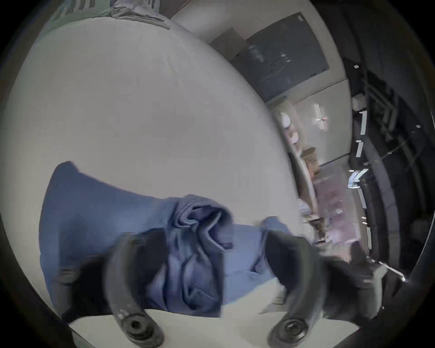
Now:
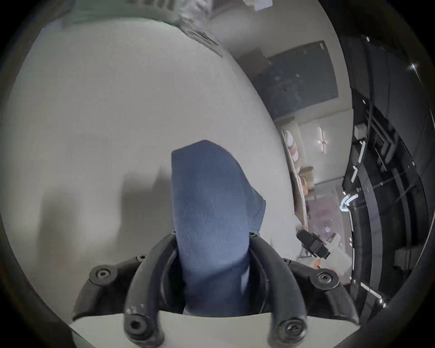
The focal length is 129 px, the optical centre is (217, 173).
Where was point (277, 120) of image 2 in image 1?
[270, 102]
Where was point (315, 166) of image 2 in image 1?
[317, 147]
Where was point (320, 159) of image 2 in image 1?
[322, 138]
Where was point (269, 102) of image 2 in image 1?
[257, 84]
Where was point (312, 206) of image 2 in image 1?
[320, 190]
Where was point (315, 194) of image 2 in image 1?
[321, 176]
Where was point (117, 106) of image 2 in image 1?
out of view
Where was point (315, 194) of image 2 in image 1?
[322, 176]
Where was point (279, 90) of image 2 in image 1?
[265, 70]
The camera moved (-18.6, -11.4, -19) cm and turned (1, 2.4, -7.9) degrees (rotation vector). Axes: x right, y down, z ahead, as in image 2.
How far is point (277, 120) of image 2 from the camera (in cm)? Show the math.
In image 1: (270, 102)
Lens distortion: too large to triangulate
Estimated depth ≈ 288.6 cm
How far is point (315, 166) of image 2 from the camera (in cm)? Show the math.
In image 1: (317, 147)
Lens distortion: too large to triangulate
Estimated depth ≈ 392.6 cm
